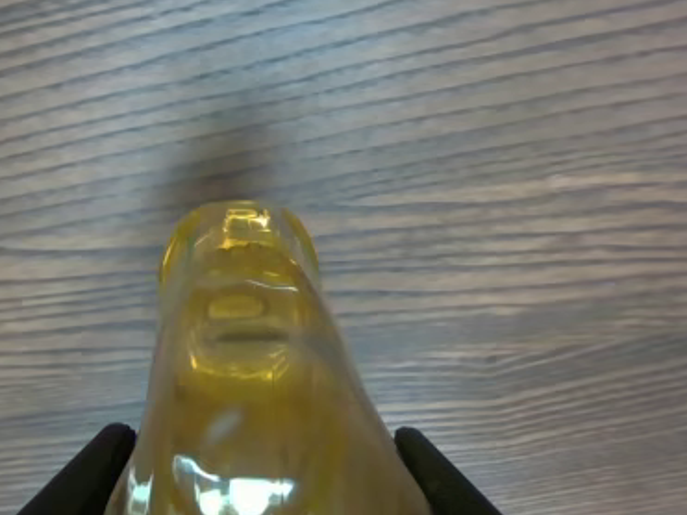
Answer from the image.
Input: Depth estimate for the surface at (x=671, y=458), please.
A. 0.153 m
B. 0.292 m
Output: B.
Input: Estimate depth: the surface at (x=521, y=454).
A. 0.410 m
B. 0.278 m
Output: B.
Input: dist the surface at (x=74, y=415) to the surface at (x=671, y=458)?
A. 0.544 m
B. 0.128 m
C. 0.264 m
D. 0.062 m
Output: C.
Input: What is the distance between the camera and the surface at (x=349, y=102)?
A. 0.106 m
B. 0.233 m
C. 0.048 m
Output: B.
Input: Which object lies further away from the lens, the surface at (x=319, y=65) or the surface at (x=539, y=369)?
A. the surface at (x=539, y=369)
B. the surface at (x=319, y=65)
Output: A.
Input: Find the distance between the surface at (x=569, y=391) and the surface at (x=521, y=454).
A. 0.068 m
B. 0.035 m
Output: B.
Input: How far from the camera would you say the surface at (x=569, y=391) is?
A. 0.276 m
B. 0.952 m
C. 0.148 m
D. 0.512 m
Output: A.
